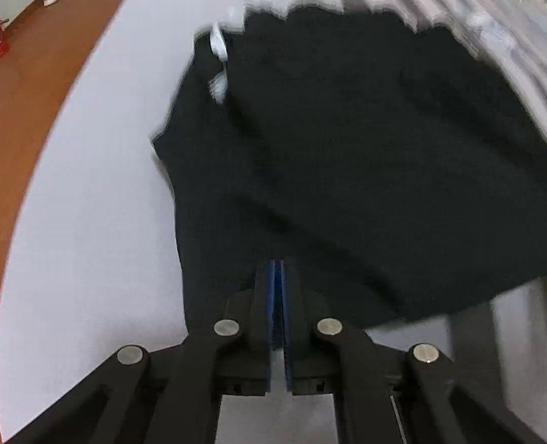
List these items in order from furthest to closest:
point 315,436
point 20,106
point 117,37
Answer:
point 20,106 > point 117,37 > point 315,436

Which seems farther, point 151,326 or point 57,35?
point 57,35

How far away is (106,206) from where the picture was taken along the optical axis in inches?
7.48

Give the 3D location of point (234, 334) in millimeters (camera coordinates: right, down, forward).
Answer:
(-10, 30, 78)

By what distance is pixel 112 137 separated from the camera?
214mm

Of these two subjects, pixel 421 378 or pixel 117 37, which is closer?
pixel 421 378

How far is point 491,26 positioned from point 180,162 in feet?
2.000

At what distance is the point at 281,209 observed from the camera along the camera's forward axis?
156 mm

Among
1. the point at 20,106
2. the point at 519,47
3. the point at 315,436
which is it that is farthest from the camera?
the point at 20,106

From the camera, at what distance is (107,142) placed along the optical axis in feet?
0.695

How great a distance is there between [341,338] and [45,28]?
5.750 feet

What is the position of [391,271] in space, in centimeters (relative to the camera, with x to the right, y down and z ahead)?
(5.9, 2.6, 15.0)

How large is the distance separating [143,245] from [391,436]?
172mm

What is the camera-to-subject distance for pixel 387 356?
0.072m

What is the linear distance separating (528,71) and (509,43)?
0.090 m

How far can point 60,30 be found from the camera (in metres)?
0.997

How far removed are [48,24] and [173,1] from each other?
4.605ft

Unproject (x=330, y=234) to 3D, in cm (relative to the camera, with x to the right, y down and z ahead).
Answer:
(2.8, 0.6, 15.3)

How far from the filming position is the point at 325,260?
0.502 feet

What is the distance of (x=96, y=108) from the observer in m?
0.226

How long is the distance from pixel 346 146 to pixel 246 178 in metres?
0.061

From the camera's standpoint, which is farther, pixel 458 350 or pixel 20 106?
pixel 20 106

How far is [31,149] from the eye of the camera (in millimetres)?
748
